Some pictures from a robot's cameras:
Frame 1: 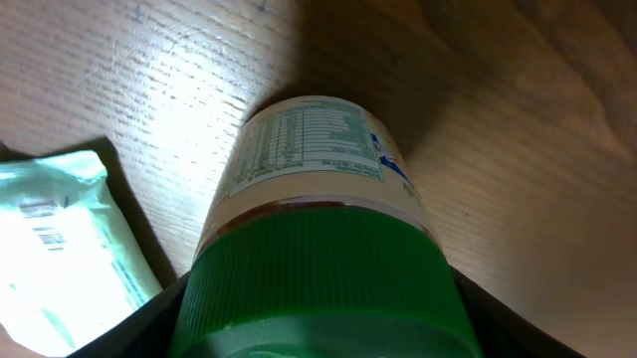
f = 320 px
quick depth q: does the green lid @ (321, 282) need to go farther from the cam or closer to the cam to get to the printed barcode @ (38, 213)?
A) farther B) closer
A
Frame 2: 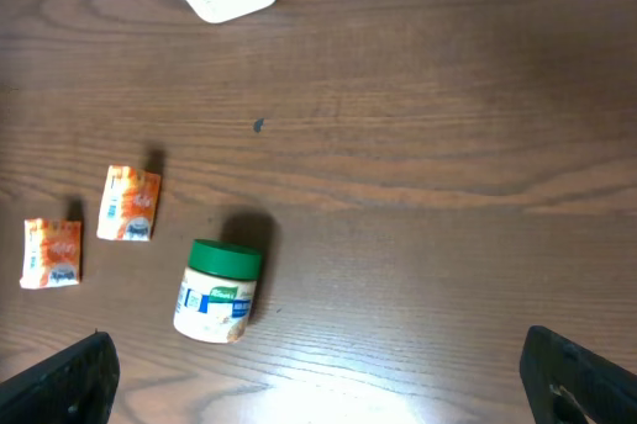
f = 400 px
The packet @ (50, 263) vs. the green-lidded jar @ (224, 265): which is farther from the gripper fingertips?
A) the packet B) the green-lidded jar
A
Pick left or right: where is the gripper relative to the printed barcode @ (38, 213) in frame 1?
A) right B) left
A
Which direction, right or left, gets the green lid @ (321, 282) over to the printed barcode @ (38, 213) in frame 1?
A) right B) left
B
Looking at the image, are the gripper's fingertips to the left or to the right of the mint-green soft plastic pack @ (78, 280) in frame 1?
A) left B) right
B
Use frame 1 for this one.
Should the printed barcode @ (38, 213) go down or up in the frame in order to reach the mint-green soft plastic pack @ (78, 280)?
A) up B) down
B
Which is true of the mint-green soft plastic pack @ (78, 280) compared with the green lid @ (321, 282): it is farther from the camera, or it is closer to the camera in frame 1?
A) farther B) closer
A
